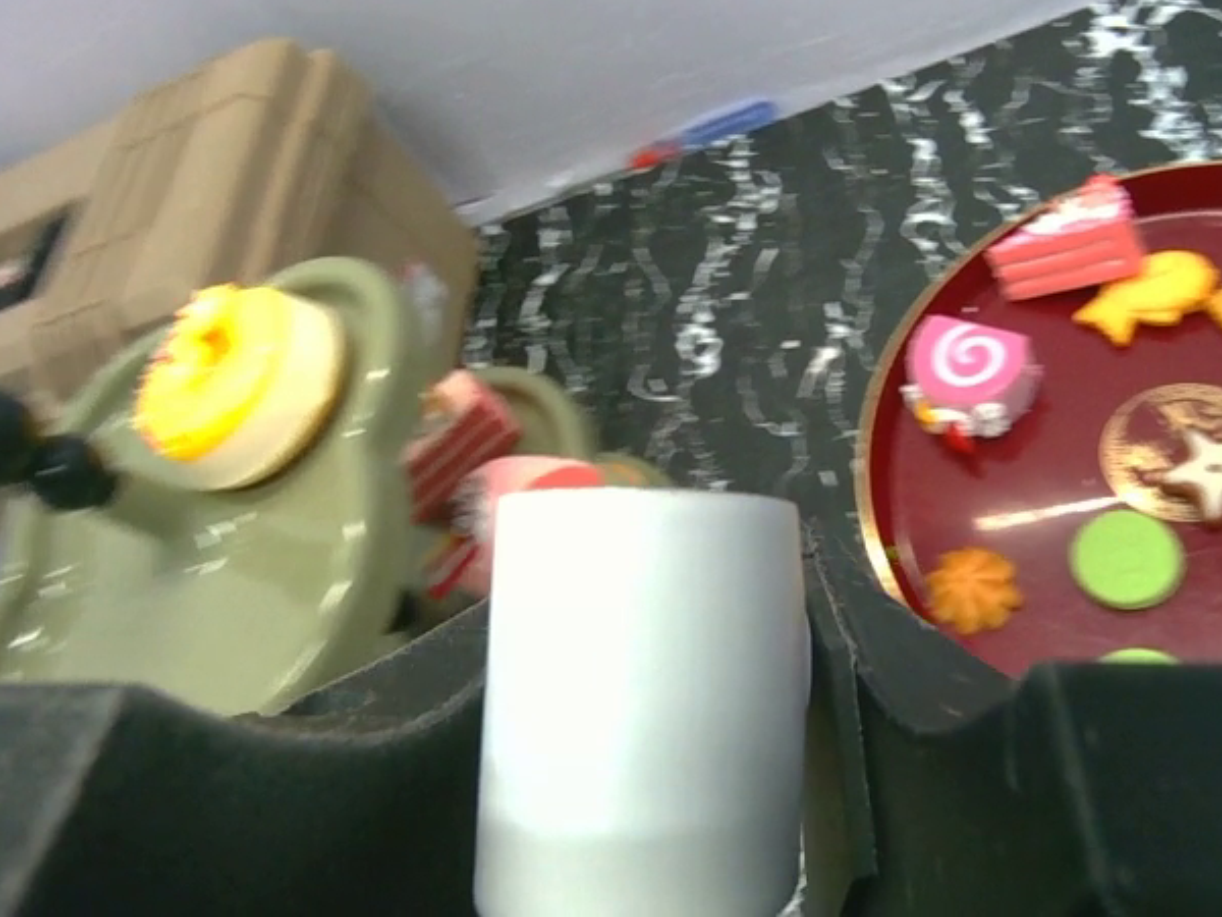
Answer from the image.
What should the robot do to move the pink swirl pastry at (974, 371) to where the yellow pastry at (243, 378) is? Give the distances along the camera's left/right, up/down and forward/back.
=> 10.4 in left, 0.5 in down, 6.5 in back
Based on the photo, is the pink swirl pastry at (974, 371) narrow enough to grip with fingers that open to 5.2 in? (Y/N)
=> Y
